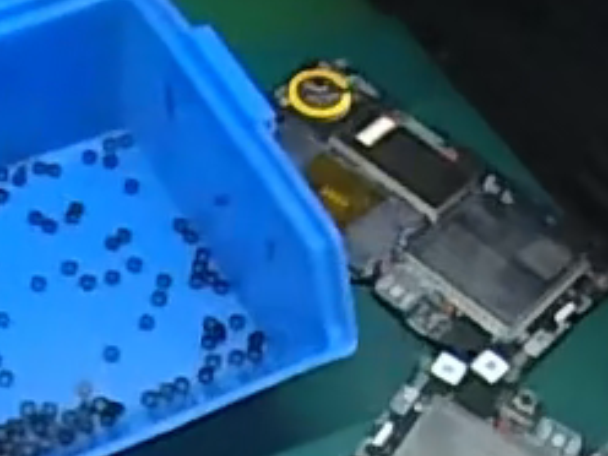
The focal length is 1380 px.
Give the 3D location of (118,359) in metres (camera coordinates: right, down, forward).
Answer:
(-0.052, 0.037, 0.385)

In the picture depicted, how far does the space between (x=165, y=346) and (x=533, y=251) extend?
0.115 metres

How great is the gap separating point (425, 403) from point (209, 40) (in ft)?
0.381

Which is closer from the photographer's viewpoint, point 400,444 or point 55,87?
point 400,444

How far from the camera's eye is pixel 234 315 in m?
0.398

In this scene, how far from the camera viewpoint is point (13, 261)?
0.400m

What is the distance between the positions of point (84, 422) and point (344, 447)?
7.0 cm

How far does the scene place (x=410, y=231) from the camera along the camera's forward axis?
419 mm

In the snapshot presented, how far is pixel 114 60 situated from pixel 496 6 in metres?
0.121

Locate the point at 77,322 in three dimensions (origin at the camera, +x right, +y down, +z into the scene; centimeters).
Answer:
(-6.4, 2.7, 39.0)

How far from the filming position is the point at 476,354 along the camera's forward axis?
39.3 cm

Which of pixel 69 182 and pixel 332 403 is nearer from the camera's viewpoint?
pixel 332 403

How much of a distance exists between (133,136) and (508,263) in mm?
124

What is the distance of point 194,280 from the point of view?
40.3 cm

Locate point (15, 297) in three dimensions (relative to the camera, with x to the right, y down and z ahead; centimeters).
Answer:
(-8.2, 2.0, 39.3)

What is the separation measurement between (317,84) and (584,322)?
118mm

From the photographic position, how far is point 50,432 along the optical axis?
368 mm

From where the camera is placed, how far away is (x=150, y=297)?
0.398 meters

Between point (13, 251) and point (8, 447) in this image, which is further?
point (13, 251)

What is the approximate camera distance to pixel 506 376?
38.9 cm

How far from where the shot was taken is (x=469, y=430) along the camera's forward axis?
0.375m
